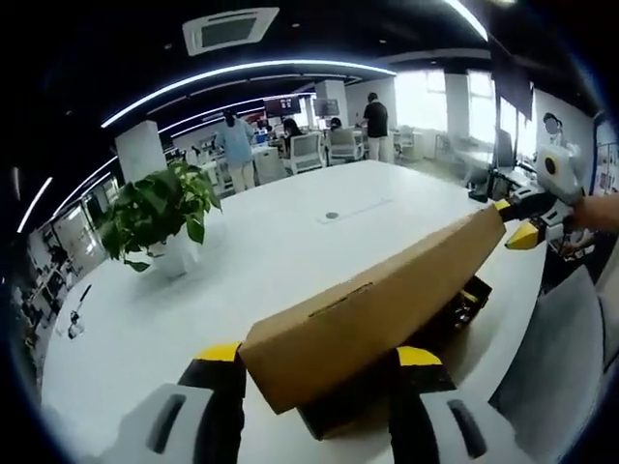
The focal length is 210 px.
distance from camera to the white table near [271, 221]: 25.6 inches.
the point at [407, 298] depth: 4.2 inches.
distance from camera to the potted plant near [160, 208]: 12.3 inches.
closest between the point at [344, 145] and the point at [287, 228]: The point at [287, 228].
